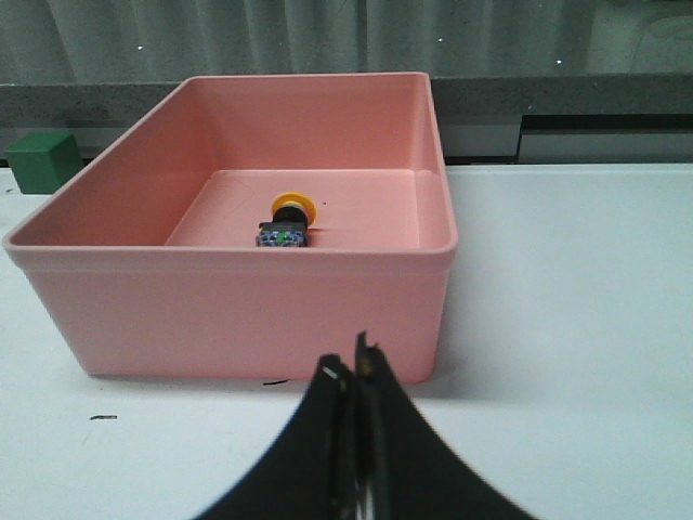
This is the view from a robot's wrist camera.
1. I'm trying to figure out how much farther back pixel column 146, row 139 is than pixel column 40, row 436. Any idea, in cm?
13.3
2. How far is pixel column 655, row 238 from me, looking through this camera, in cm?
43.8
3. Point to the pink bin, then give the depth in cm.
column 233, row 298, 28.2 cm
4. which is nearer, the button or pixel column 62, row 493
pixel column 62, row 493
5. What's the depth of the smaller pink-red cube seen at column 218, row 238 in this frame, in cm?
No smaller pink-red cube visible.
